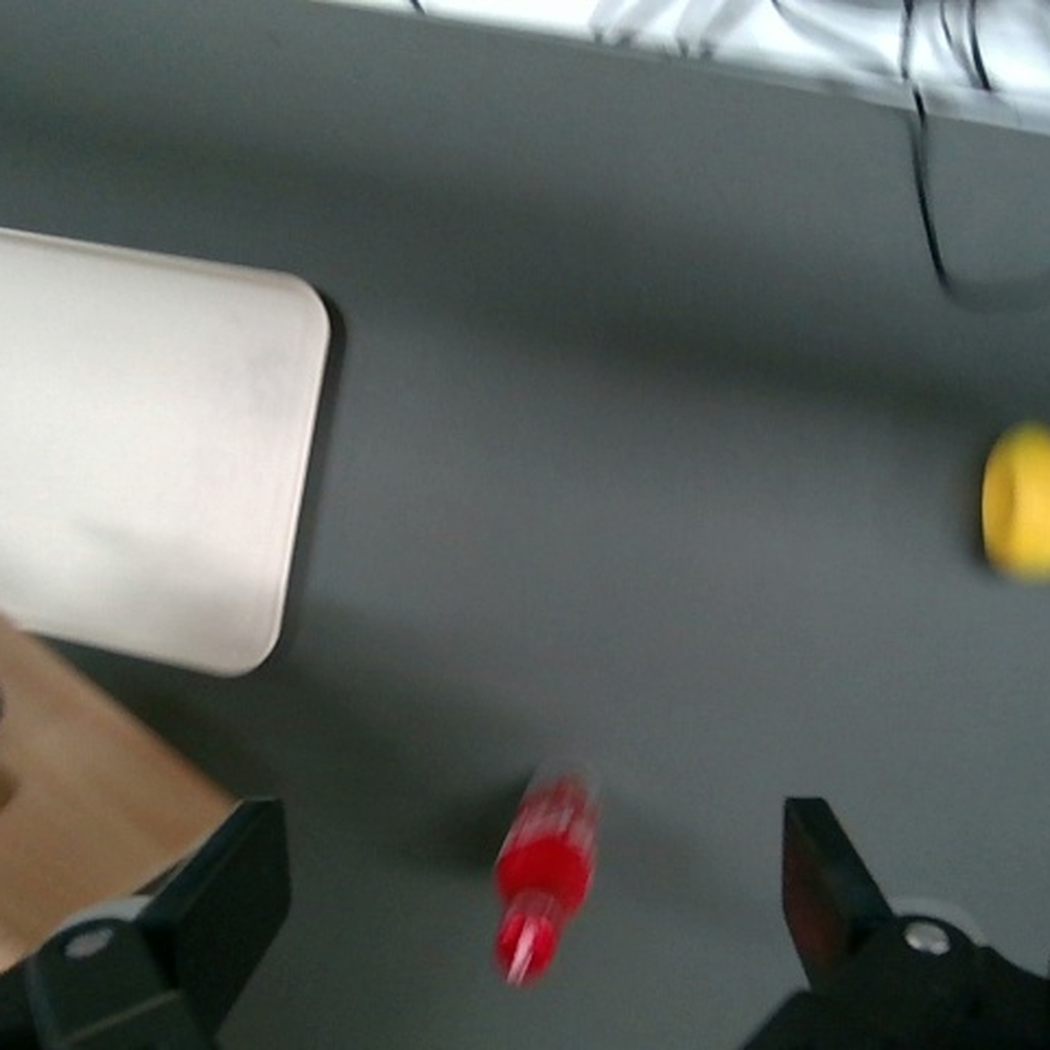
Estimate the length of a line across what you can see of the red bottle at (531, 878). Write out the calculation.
Actual size ≈ 5.2 cm
Endpoints: (495, 878), (593, 878)
Size in the image = 593 - 495 = 98 px
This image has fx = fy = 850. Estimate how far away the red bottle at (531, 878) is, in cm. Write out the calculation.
Depth = focal length × actual size / size in the image = 850 × 5.2 / 98 = 45.1 cm
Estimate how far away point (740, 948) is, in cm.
55.8
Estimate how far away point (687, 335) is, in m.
0.55
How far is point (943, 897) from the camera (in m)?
0.55
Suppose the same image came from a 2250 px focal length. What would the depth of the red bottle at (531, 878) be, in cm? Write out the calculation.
Depth = focal length × actual size / size in the image = 2250 × 5.2 / 98 = 119.4 cm
